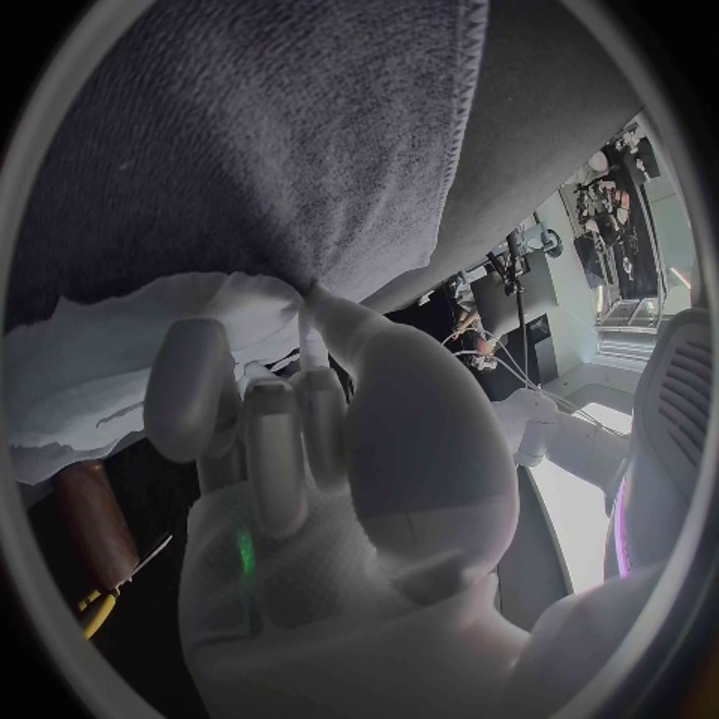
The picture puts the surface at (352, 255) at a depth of 10.6 cm.
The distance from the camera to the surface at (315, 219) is 6.3 cm.
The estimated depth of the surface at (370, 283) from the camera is 18.3 cm.
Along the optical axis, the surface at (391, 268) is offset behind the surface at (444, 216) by 4.8 cm.
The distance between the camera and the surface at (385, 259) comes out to 13.7 cm.
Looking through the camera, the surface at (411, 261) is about 16.8 cm away.
